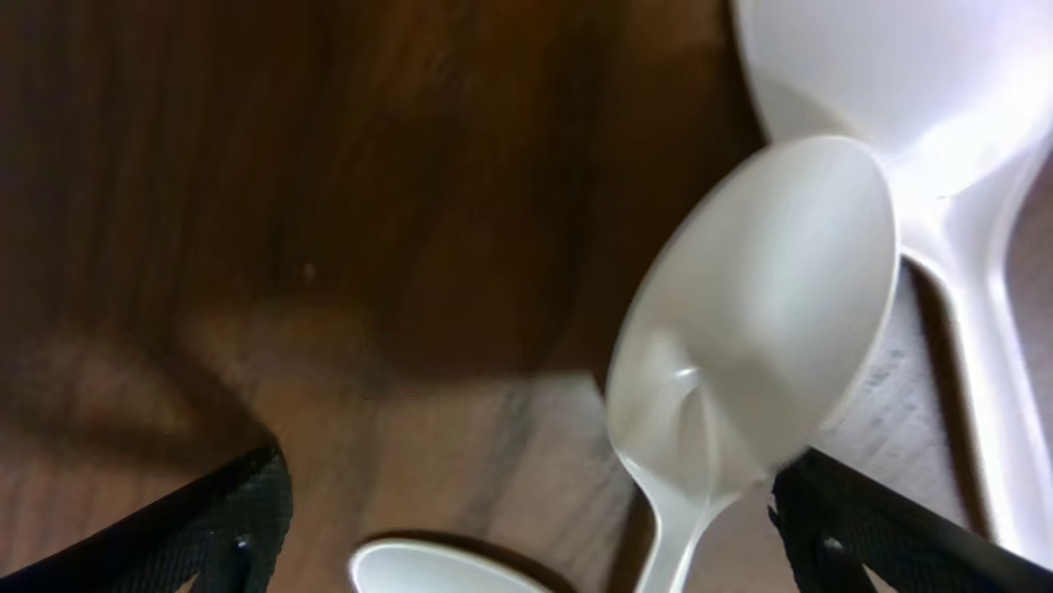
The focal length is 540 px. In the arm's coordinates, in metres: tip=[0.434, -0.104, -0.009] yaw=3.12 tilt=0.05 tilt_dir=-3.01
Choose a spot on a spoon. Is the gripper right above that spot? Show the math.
Spoon: at (759, 313)
Where the gripper would land: (520, 480)
Offset right in the picture ≈ 0.035 m
Offset up in the picture ≈ 0.036 m
Picture right, in the arm's axes = (cos(yaw), sin(yaw)) = (cos(3.12), sin(3.12)) = (-1.000, 0.022)
Picture up, in the arm's axes = (-sin(yaw), cos(yaw)) = (-0.022, -1.000)
Move = offset right × picture right + offset up × picture up = 0.035 × (-1.000, 0.022) + 0.036 × (-0.022, -1.000) = (-0.036, -0.035) m
Target = tip + move = (0.434, -0.104) + (-0.036, -0.035) = (0.398, -0.139) m
Length of the move = √((-0.036)² + (-0.035)²) = 0.050 m
Lined up (within 0.02 m)? 0.050 ≥ 0.02, so no
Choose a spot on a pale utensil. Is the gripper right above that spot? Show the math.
Pale utensil: at (912, 74)
Where the gripper would land: (520, 480)
Offset right in the picture ≈ 0.050 m
Offset up in the picture ≈ 0.069 m
Picture right, in the arm's axes = (cos(yaw), sin(yaw)) = (cos(3.12), sin(3.12)) = (-1.000, 0.022)
Picture up, in the arm's axes = (-sin(yaw), cos(yaw)) = (-0.022, -1.000)
Move = offset right × picture right + offset up × picture up = 0.050 × (-1.000, 0.022) + 0.069 × (-0.022, -1.000) = (-0.052, -0.068) m
Target = tip + move = (0.434, -0.104) + (-0.052, -0.068) = (0.382, -0.172) m
Length of the move = √((-0.052)² + (-0.068)²) = 0.086 m
Lined up (within 0.02 m)? 0.086 ≥ 0.02, so no
